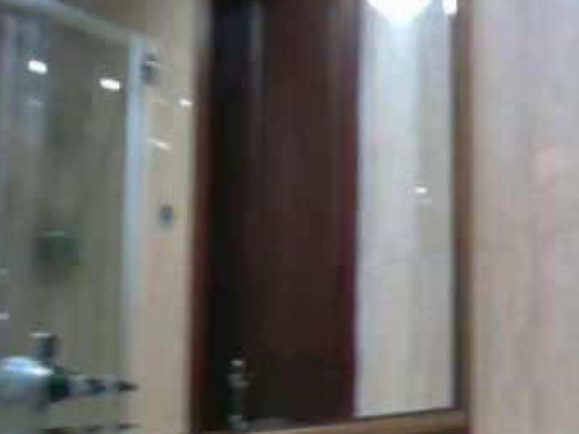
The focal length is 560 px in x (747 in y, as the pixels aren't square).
closer: pixel <229, 354> or pixel <349, 167>: Pixel <349, 167>
lens-to-pixel <215, 65> distance: 1.89 m
depth of pixel <458, 424>: 0.81 m
closer one (pixel <458, 375>, pixel <65, 245>): Pixel <458, 375>
distance from camera to pixel <140, 92>: 2.23 m
